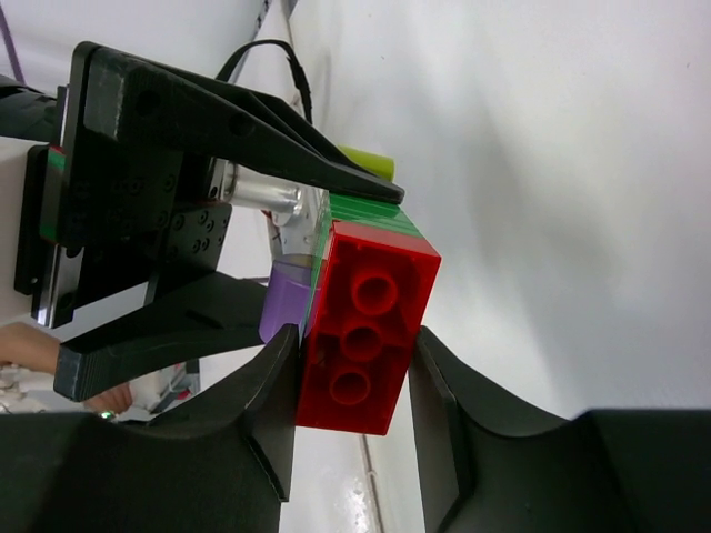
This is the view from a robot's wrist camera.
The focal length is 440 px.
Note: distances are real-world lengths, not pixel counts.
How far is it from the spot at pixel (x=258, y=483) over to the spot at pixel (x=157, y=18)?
Around 79.9 cm.

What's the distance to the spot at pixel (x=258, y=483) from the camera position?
Somewhere near 7.6 cm.

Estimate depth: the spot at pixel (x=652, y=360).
It's about 19.9 cm away.

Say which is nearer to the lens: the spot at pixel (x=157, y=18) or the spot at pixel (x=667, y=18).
The spot at pixel (x=667, y=18) is closer to the camera.

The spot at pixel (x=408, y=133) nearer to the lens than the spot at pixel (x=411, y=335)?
no

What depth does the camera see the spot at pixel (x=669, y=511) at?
Close to 2.9 cm.

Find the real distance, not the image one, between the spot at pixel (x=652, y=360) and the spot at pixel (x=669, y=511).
Approximately 20.4 cm.

